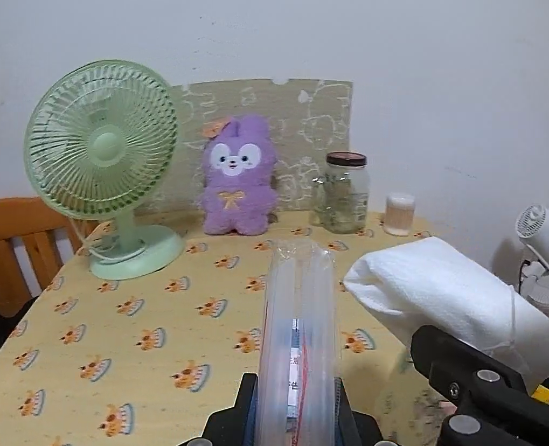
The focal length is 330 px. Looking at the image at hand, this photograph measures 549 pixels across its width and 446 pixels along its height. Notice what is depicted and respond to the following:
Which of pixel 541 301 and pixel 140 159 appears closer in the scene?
pixel 140 159

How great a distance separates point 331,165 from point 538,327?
0.508 m

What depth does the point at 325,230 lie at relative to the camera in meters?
0.616

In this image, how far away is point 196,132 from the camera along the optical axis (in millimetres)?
644

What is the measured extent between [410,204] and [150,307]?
1.545 feet

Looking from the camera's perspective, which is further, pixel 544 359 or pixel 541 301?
pixel 541 301

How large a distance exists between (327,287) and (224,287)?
1.147 feet

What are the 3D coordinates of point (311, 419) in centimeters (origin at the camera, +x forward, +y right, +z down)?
(7.8, 1.0, 5.3)

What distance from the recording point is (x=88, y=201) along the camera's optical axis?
39.0 centimetres

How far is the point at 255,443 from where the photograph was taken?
7.5cm

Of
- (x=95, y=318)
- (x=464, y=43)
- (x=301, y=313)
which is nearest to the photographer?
(x=301, y=313)

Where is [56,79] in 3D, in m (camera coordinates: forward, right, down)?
(0.563, -0.464, -0.343)

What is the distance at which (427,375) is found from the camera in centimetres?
10.1

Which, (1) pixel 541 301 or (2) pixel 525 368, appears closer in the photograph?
(2) pixel 525 368

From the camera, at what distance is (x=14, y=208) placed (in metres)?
0.638

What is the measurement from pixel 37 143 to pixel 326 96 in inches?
19.85

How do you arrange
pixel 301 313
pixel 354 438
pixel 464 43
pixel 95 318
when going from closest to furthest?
pixel 354 438 < pixel 301 313 < pixel 95 318 < pixel 464 43

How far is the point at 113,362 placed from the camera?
0.312m

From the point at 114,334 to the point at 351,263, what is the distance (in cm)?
35.1

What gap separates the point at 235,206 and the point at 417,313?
1.602 ft

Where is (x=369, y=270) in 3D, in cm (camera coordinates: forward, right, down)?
(12.1, 3.6, 1.7)

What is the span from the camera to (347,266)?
19.11 inches

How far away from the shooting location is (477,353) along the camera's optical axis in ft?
0.278
